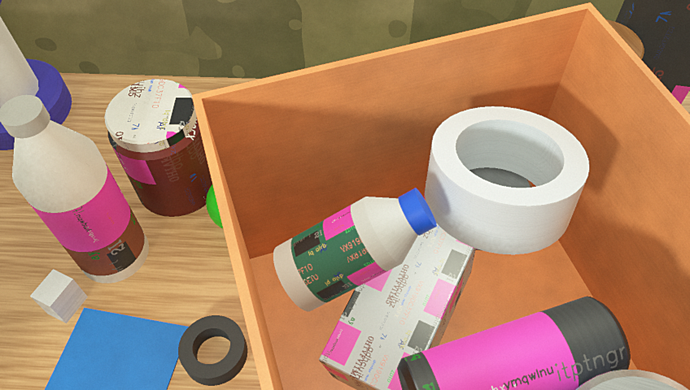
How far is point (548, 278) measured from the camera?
0.560 m

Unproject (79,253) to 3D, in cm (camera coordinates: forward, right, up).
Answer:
(52.3, -23.0, -5.0)

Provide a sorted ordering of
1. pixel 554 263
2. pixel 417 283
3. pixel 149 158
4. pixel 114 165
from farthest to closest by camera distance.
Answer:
pixel 114 165 → pixel 554 263 → pixel 149 158 → pixel 417 283

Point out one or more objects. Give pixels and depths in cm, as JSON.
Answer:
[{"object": "bottle", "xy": [351, 248], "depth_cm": 39.8}, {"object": "block", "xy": [59, 296], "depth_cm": 52.4}, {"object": "can", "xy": [526, 353], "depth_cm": 35.5}]

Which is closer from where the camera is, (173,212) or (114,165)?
(173,212)

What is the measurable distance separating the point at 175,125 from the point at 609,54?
354 millimetres

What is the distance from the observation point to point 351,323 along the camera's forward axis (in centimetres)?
42.1

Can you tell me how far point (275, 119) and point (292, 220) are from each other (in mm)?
136

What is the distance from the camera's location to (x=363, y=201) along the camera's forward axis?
16.15 inches

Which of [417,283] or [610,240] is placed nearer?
[417,283]

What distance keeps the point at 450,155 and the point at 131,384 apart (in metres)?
0.329

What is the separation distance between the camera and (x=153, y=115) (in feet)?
1.754

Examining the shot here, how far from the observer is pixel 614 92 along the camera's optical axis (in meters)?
0.443

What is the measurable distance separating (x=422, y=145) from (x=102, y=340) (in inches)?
12.97

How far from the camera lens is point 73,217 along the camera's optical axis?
0.480m

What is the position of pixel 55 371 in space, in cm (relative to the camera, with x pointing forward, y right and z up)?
(51.9, -24.9, -15.2)

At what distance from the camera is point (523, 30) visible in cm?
44.5

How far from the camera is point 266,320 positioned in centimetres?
54.1
